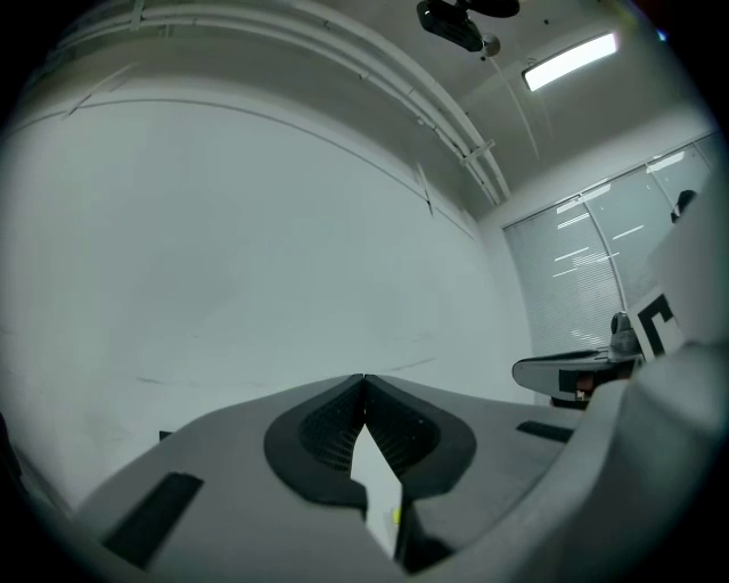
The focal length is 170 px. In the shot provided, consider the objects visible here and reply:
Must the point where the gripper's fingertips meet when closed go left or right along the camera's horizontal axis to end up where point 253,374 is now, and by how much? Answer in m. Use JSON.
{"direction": "left", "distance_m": 0.275}

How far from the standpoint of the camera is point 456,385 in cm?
79.7

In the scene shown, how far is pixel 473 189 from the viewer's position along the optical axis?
209.0 cm

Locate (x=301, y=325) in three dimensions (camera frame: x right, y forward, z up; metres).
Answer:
(-0.172, 0.460, -0.093)

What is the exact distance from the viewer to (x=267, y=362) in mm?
383

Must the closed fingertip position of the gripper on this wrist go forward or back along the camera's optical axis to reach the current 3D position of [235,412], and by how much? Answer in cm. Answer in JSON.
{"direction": "back", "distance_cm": 5.1}

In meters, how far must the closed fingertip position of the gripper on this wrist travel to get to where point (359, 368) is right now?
0.451

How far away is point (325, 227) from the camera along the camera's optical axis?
0.592m

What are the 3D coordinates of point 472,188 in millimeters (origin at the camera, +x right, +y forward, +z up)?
(1638, 2104, 1557)

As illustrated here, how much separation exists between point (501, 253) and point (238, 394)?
2574 millimetres

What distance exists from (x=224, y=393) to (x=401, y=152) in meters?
1.992

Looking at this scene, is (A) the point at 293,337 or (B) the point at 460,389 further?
(B) the point at 460,389

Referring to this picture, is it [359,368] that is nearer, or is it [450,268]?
[359,368]

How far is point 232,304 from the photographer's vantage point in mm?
372

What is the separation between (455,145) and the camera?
1.161 metres

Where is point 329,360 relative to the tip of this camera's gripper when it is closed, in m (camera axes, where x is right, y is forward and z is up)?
(-0.105, 0.366, -0.147)

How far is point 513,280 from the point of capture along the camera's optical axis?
163.2 cm

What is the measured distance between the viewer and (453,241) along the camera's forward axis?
1260mm

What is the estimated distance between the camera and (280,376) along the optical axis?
390 millimetres

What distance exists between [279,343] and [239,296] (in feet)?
0.522

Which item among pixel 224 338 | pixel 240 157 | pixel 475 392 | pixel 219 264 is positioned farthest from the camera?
pixel 475 392

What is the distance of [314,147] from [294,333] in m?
0.848

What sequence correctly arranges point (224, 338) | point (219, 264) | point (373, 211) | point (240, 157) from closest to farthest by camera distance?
point (224, 338)
point (219, 264)
point (240, 157)
point (373, 211)

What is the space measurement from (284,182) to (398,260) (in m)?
0.569

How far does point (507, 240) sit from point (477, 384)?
1789 mm

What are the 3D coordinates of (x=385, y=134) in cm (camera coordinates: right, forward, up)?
(21.2, 127.7, 147.5)
